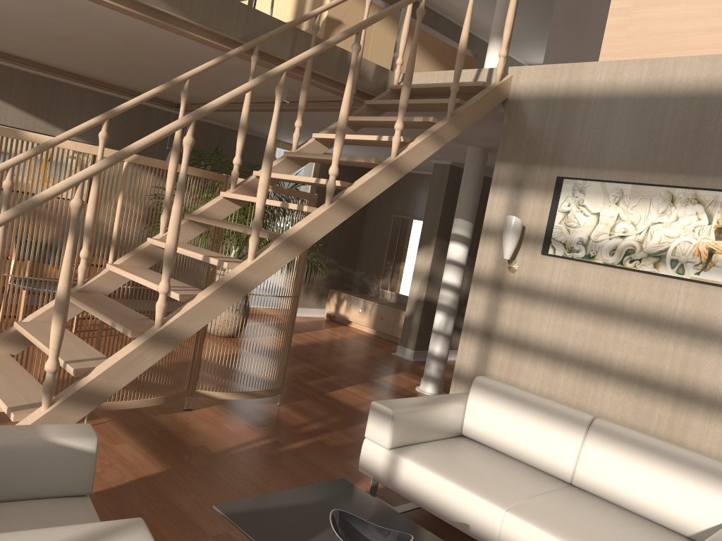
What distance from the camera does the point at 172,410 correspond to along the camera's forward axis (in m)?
4.27

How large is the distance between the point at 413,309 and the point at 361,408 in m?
2.56

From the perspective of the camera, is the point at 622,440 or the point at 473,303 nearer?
the point at 622,440

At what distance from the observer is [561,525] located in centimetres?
263

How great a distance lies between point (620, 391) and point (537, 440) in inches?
23.7

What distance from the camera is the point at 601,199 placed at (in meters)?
3.65

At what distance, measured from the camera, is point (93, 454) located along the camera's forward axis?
2177 millimetres

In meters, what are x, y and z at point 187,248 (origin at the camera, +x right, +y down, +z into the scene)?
(-0.93, -0.12, 3.36)

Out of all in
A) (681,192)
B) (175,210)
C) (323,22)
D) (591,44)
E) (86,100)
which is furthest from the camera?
(591,44)

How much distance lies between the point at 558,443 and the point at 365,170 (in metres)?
6.92

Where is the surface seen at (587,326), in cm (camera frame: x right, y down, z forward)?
(133, 33, 366)

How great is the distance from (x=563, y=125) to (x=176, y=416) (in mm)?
3126

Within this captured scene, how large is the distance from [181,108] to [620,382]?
2.94 m

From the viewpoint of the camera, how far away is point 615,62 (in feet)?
12.0

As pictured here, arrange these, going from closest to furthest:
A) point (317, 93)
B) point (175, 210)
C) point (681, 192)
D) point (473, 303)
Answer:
point (175, 210) < point (681, 192) < point (473, 303) < point (317, 93)

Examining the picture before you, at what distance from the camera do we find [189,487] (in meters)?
3.19

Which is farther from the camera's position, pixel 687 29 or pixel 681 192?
pixel 687 29

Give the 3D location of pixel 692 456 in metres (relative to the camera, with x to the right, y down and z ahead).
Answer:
(1.50, 0.84, 2.83)

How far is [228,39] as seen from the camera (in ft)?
12.8

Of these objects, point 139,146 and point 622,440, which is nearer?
point 139,146

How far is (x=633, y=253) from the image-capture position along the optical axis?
3491mm

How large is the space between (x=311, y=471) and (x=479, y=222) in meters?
4.93

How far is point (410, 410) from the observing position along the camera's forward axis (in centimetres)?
330
